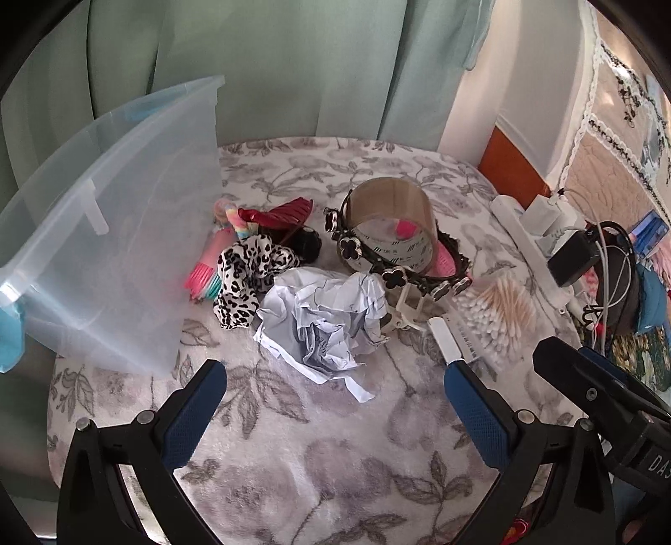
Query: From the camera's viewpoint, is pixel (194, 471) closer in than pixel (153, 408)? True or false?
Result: True
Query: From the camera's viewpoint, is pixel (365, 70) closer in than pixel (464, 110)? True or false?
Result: True
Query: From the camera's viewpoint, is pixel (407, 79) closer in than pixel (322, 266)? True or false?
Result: False
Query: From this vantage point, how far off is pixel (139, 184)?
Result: ~11.3 cm
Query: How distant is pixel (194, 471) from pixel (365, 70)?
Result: ~50.6 cm
